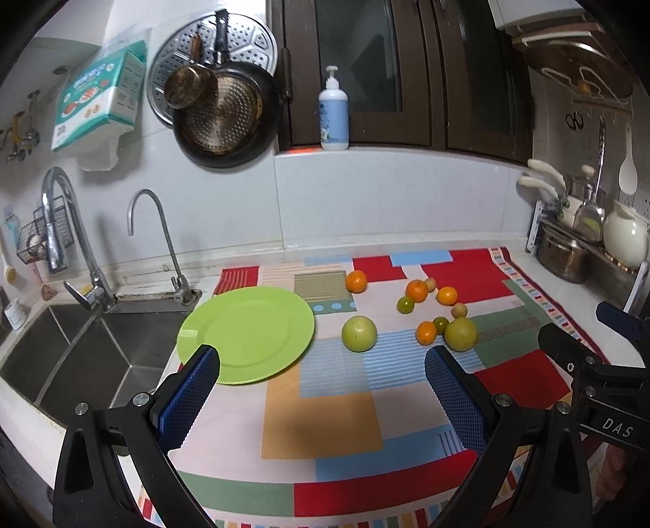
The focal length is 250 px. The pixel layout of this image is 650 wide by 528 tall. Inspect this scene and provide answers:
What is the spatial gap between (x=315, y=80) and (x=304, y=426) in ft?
2.054

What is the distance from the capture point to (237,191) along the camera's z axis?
480 millimetres

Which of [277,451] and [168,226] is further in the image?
[168,226]

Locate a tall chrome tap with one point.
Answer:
(53,237)

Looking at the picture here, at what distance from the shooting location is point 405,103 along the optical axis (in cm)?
46.1

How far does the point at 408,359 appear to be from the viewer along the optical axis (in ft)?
1.030

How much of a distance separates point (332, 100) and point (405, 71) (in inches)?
8.80

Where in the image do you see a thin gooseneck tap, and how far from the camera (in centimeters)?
(180, 286), 46.3 centimeters

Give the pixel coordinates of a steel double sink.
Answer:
(81, 358)

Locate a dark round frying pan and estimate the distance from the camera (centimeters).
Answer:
[228,118], 36.3 centimeters

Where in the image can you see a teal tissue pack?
(100, 96)

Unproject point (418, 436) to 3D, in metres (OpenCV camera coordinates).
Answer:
(0.103, 0.173, 0.214)

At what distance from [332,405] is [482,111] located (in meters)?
0.752

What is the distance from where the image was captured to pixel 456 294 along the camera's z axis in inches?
15.59

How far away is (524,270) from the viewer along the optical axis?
0.492 meters

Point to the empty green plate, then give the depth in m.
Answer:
[248, 333], 0.372 m

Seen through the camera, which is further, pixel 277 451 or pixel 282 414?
pixel 282 414

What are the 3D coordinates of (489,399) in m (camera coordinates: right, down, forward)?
(0.057, 0.042, 0.063)

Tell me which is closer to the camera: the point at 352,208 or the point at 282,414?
the point at 282,414

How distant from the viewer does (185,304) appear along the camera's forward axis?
18.86 inches

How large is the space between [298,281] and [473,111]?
2.073ft

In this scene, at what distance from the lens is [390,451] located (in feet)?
0.671

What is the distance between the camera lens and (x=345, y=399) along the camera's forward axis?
270 millimetres
